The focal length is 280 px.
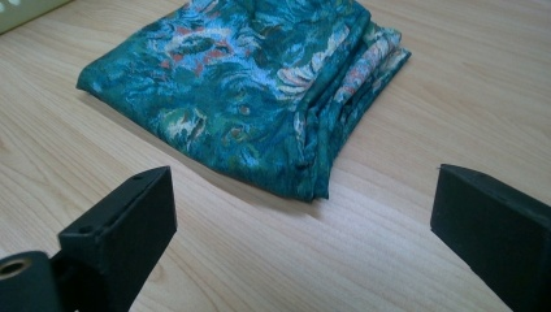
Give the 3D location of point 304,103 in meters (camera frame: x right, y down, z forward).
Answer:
(0.019, -0.033, 0.177)

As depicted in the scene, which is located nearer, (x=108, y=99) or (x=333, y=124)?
(x=333, y=124)

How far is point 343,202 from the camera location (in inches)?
7.20

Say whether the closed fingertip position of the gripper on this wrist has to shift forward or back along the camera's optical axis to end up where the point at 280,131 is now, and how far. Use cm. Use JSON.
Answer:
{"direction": "forward", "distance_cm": 5.8}

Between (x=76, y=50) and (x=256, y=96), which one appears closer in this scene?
(x=256, y=96)

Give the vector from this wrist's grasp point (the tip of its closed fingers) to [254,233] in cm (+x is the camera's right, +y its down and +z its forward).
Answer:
(-2.1, 4.0, 5.8)

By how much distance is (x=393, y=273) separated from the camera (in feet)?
0.522

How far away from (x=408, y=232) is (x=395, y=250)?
1.5 cm

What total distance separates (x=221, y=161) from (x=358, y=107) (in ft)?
0.367

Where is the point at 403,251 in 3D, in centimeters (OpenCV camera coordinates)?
(7.6, 5.6, 16.6)

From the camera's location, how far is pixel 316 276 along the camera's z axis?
0.157 metres

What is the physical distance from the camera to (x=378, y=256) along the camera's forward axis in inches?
6.46

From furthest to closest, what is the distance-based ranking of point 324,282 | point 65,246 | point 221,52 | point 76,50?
point 76,50
point 221,52
point 324,282
point 65,246

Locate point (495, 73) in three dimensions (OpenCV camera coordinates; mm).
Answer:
(206, -77, 262)

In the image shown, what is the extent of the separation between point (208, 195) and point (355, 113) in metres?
0.122

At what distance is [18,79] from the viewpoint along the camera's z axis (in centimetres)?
23.7

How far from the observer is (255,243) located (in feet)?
0.547

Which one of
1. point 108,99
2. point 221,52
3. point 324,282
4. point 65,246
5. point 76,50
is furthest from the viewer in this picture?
point 76,50

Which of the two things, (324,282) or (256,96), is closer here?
(324,282)

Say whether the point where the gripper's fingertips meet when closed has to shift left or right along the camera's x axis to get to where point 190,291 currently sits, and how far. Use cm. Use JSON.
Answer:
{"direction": "left", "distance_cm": 5.4}

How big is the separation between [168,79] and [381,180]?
0.575 ft

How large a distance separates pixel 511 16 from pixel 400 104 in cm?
21.9

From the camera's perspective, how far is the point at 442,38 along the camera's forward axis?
0.291 m

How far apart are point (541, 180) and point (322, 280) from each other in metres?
0.173

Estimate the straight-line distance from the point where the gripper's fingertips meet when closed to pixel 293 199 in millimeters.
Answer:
74

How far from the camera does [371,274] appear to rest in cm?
15.9

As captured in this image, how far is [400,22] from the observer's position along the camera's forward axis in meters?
0.305
